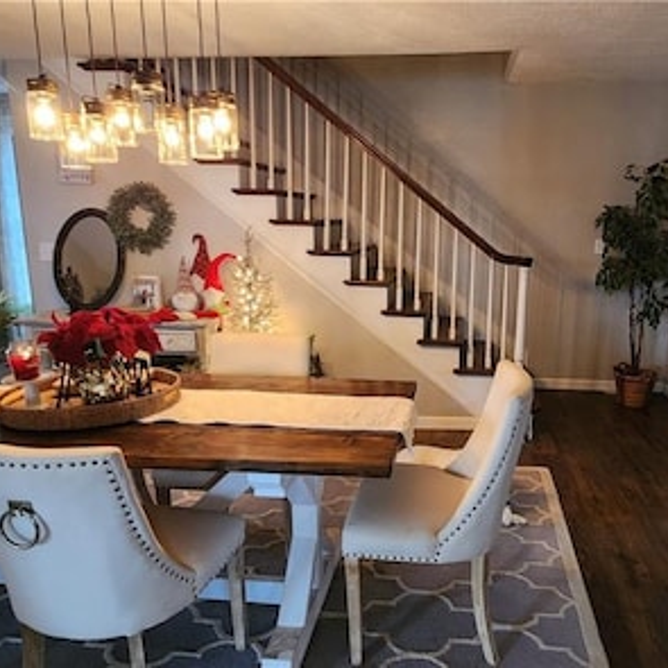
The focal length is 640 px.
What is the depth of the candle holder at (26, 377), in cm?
201.6
